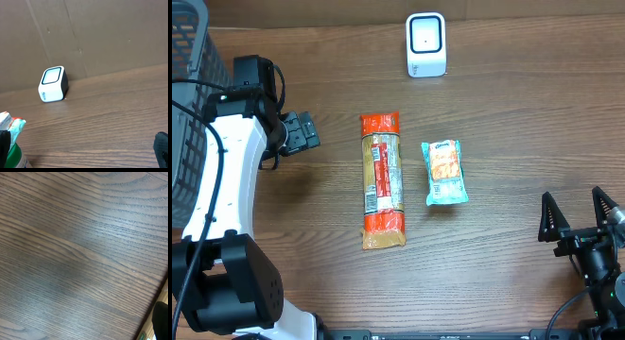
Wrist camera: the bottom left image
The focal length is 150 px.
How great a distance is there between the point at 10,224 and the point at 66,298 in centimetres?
14.0

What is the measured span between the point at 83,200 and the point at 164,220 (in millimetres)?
117

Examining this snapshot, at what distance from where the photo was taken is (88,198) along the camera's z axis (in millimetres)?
211

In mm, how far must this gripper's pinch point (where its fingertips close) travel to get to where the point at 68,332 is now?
182

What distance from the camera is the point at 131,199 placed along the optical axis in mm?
214

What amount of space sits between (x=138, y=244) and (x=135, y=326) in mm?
134

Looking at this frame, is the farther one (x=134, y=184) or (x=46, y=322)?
(x=46, y=322)

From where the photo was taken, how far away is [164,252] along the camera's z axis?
23.0cm

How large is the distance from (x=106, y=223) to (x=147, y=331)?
0.177 meters

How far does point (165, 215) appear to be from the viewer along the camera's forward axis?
22.0cm

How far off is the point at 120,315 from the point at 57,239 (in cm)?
15.6

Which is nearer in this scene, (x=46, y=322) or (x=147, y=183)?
(x=147, y=183)

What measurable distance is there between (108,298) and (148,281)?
65 mm

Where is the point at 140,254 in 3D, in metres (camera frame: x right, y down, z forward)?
(0.082, -0.002, 0.229)

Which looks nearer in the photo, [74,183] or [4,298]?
[74,183]

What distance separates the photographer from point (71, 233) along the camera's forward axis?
0.219m

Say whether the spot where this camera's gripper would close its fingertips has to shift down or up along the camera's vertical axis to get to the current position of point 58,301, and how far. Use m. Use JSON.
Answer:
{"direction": "down", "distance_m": 0.039}

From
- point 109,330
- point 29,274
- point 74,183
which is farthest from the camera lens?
point 109,330

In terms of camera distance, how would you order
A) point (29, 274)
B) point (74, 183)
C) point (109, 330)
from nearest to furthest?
point (74, 183) → point (29, 274) → point (109, 330)

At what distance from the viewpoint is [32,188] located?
20.4 cm

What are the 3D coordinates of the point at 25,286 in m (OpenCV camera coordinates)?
(-0.092, 0.049, 0.231)

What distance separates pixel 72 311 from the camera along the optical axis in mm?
243

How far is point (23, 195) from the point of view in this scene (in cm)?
20.5

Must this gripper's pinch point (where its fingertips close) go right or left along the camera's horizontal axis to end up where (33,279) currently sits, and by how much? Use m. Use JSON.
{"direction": "left", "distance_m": 0.069}

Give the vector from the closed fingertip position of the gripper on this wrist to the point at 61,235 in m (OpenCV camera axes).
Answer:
(-0.023, -0.064, 0.124)

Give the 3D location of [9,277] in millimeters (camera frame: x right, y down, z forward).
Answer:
(-116, 34, 227)

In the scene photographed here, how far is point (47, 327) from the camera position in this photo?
0.246 meters
